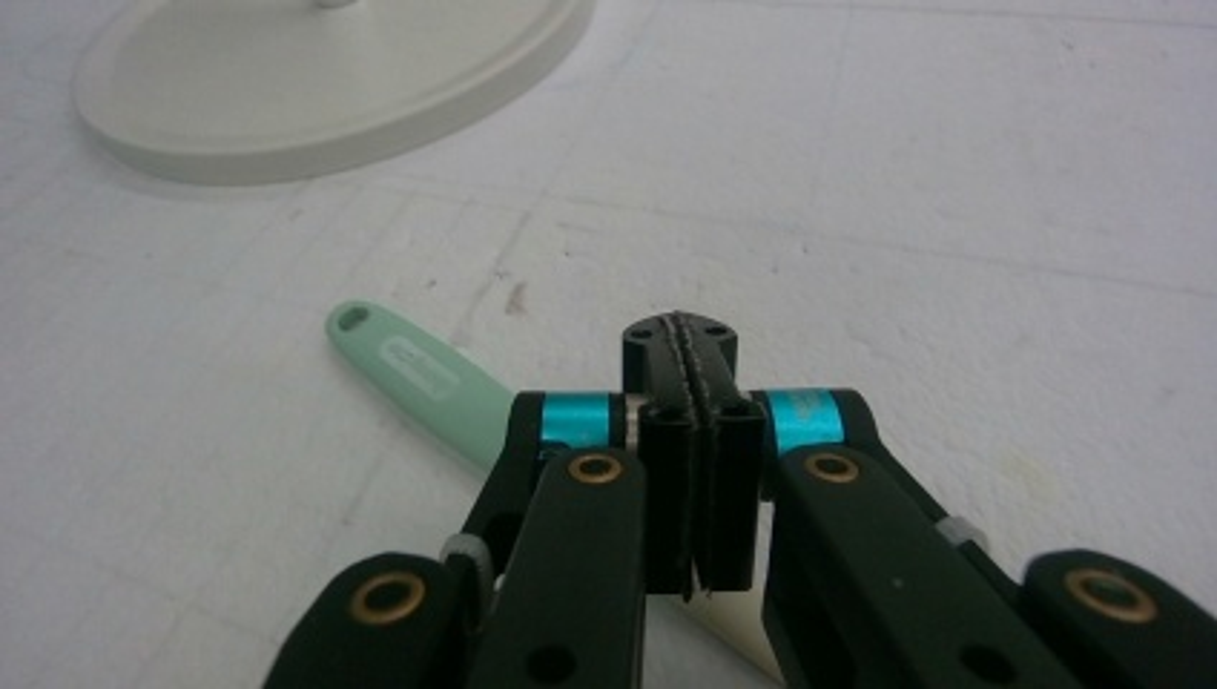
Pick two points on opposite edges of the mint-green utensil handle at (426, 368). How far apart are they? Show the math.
Physical span: about 1.7 cm
Endpoints: (399, 404), (445, 345)
Apparent span = sqrt((445 - 399)^2 + (404 - 345)^2) = 75 px
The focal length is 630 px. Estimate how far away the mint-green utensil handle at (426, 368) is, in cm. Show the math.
Depth = focal length * physical span / apparent span = 630 * 1.7 / 75 = 14.3 cm
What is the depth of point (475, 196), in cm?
18.8
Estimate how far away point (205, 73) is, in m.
0.23
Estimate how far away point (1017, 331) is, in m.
0.14
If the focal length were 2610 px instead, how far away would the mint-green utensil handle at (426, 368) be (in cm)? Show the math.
Depth = focal length * physical span / apparent span = 2610 * 1.7 / 75 = 59.2 cm
